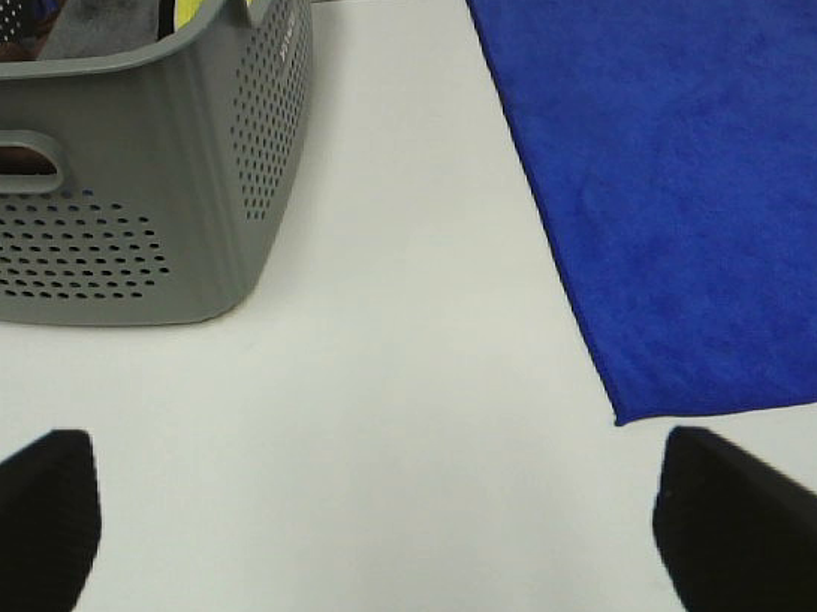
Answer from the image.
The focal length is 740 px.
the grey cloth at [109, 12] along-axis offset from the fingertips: 383 mm
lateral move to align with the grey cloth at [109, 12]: left: 158 mm
